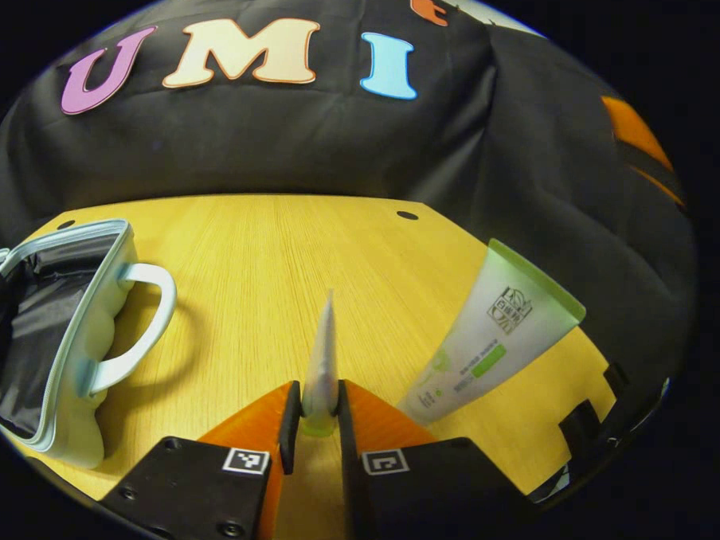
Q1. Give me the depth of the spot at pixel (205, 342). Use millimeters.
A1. ~179 mm.

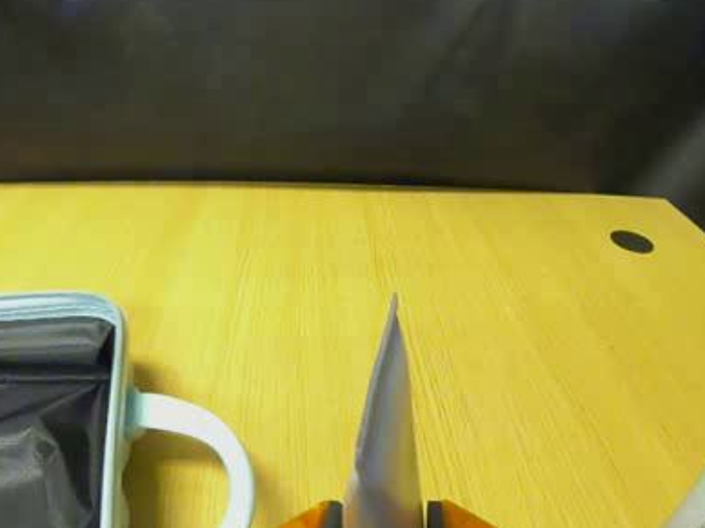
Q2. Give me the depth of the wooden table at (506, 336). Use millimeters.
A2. ~452 mm.

